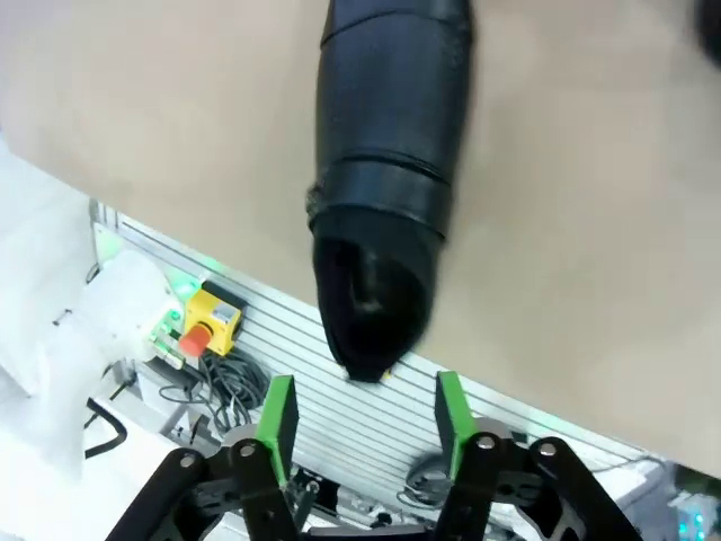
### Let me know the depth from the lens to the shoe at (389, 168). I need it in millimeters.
That's 182 mm.

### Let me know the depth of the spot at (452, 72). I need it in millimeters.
That's 179 mm.

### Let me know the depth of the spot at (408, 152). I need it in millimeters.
That's 184 mm.

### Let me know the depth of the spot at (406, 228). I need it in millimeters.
That's 184 mm.

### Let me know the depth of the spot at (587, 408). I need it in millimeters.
That's 332 mm.

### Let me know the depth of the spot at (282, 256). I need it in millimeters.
That's 339 mm.

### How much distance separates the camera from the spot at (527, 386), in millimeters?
Roughly 337 mm from the viewpoint.

